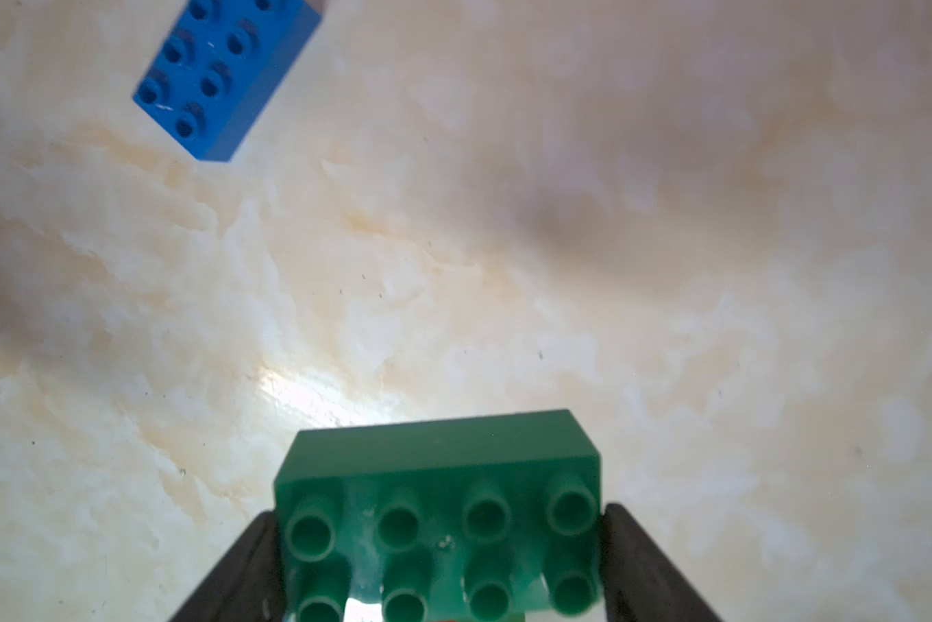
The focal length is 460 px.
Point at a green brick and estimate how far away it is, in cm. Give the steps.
Pixel: (440, 519)
Opposite edges: (282, 538), (598, 513)
Size in pixels = √((598 − 282)² + (538 − 513)²) = 317 px
Actual size ≈ 5.6 cm
Distance from the camera = focal length × actual size / size in pixels = 460 × 5.6 / 317 = 8.1 cm
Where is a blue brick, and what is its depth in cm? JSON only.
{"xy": [243, 27], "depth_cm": 14.9}
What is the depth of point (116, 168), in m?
0.186
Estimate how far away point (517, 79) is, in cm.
16.4
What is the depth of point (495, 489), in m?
0.082
